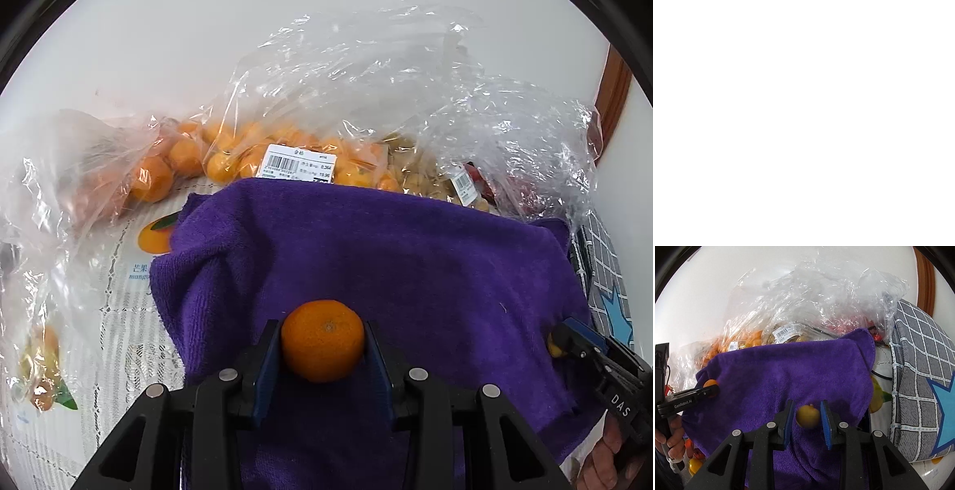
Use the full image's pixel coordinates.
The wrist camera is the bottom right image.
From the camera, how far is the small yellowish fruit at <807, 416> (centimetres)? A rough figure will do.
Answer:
11 centimetres or so.
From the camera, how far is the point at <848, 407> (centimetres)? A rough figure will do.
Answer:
12 centimetres or so.
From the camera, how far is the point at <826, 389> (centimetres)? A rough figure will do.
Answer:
15 centimetres or so.
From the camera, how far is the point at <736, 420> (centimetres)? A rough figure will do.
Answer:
14 centimetres or so.
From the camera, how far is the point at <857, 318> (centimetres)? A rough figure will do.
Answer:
17 centimetres or so.
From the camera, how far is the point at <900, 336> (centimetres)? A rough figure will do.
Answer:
13 centimetres or so.
